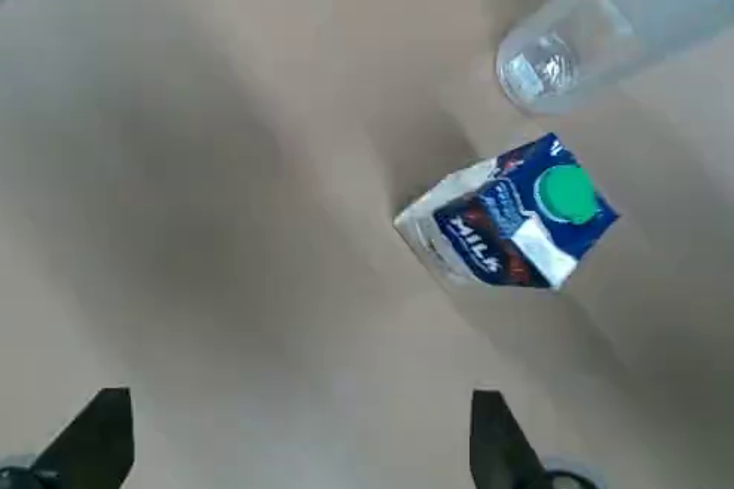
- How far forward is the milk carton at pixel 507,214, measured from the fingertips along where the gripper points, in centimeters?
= 18.3
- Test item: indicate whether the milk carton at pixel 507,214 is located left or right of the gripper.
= right
